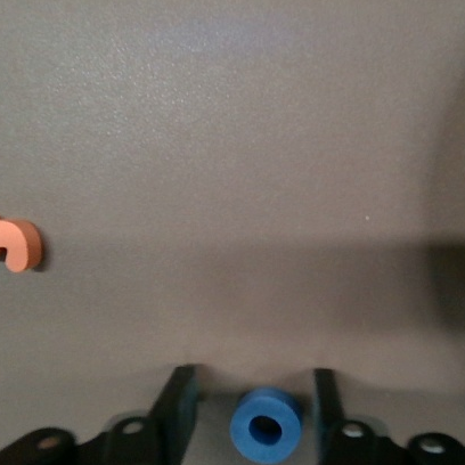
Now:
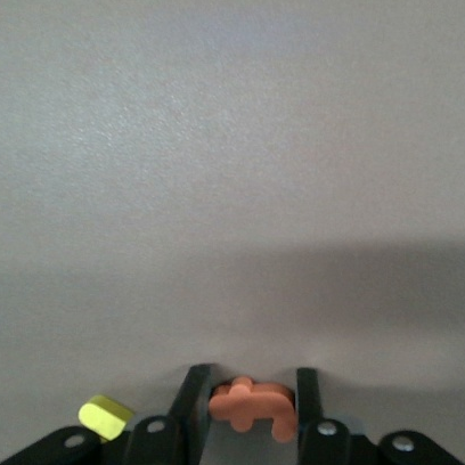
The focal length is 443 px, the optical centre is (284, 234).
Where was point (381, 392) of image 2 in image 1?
[135, 232]
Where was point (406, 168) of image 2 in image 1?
out of view
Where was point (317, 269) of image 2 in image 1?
[73, 101]
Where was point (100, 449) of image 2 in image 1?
on the gripper
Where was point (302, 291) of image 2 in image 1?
[59, 123]
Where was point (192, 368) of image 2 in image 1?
on the gripper
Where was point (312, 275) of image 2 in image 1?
[69, 107]
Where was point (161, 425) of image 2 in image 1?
on the gripper
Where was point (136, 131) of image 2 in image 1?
out of view
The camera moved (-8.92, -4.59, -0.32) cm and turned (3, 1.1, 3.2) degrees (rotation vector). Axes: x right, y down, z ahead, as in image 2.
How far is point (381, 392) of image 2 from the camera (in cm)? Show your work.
Same point in image 1: (135, 232)
Lens distortion: small
Corrected for the turn = (135, 232) rotated by (-3, -1.1, -3.2) degrees = (126, 264)
Shift in x = 126 - 381 = -255 px
Pixels from centre = 126 - 284 = -158 px
Depth = (focal length · move right - pixels from centre · move ahead) / shift = (443 · (-8.92) - (-158) · (-0.32)) / (-255) = (-3951.56 - 50.56) / (-255) = -4002.12 / (-255) = 15.7 cm
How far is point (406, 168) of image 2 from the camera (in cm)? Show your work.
Same point in image 1: out of view, so can't triangulate
Depth ≈ 15.1 cm
